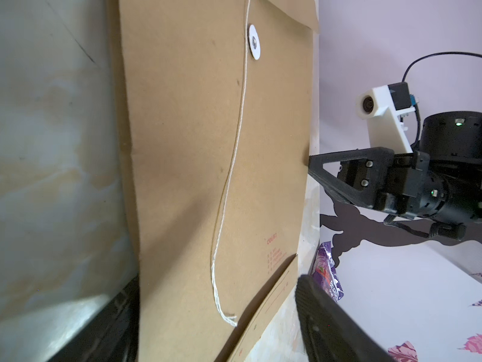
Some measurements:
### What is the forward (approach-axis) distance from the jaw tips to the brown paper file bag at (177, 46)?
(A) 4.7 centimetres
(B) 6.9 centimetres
A

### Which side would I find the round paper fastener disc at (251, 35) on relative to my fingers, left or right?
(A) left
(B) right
B

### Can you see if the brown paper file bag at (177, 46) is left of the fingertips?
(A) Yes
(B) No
A

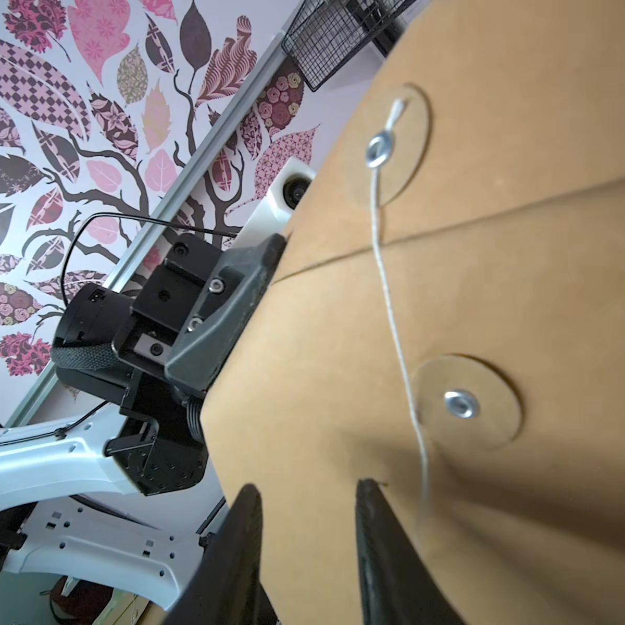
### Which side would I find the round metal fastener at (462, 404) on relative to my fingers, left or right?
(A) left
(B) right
B

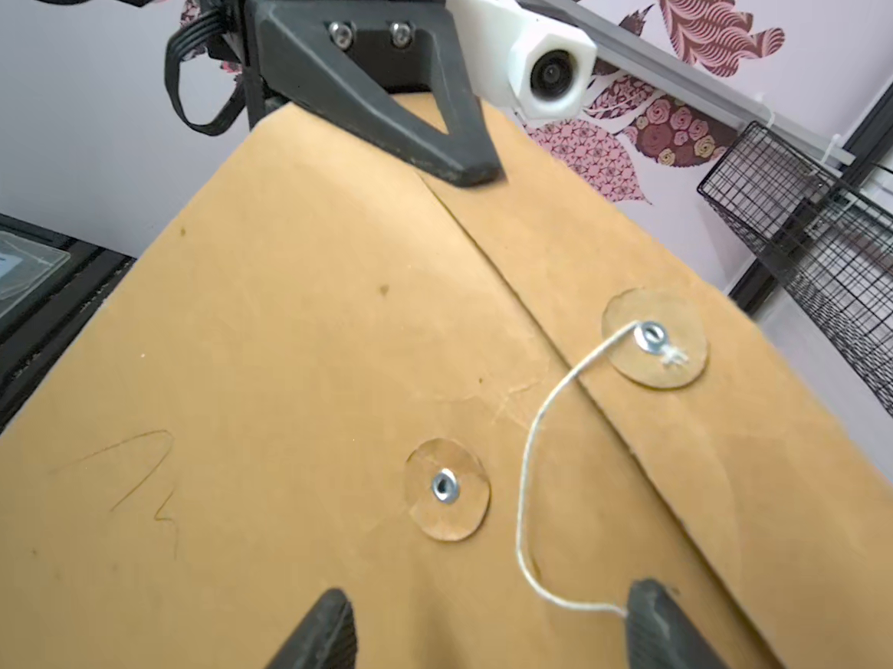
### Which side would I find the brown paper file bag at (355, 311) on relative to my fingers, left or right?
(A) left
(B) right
A

